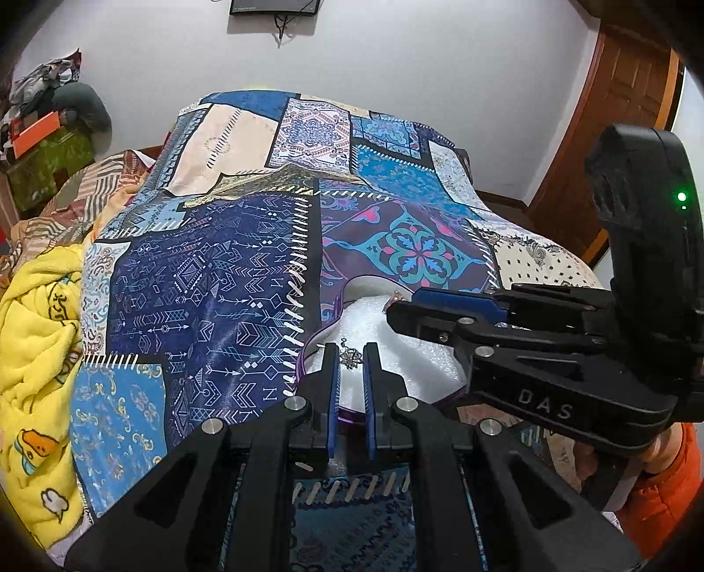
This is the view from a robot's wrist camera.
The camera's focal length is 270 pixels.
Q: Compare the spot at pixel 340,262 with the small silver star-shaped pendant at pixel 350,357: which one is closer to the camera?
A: the small silver star-shaped pendant at pixel 350,357
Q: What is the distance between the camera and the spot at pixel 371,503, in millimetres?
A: 107 millimetres
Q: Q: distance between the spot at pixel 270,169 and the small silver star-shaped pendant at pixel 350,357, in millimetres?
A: 405 millimetres
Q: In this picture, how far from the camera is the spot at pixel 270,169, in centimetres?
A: 43.5 centimetres
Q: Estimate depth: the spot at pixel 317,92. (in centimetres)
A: 110.6 centimetres
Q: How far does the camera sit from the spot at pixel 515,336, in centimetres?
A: 9.0 centimetres
